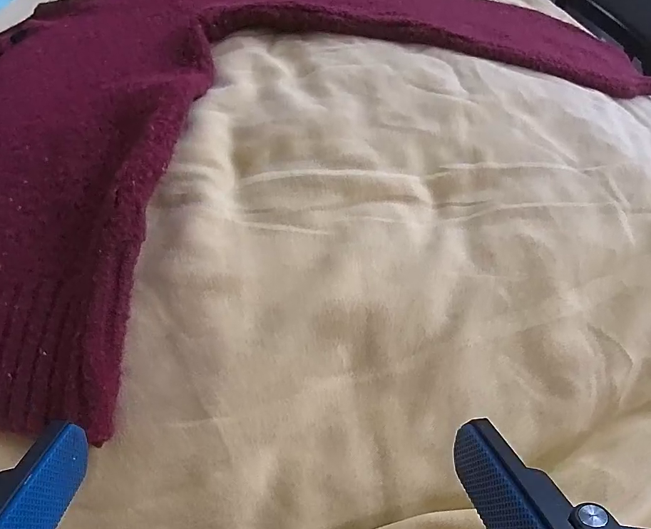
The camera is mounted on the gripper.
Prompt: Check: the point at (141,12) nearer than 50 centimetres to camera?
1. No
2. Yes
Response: 2.

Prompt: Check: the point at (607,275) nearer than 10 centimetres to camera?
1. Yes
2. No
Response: 2.

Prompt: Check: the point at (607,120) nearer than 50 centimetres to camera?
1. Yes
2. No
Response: 1.

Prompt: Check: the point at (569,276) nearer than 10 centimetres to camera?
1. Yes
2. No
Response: 2.

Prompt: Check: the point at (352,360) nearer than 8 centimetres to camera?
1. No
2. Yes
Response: 1.

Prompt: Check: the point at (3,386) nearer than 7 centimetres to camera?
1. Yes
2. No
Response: 2.

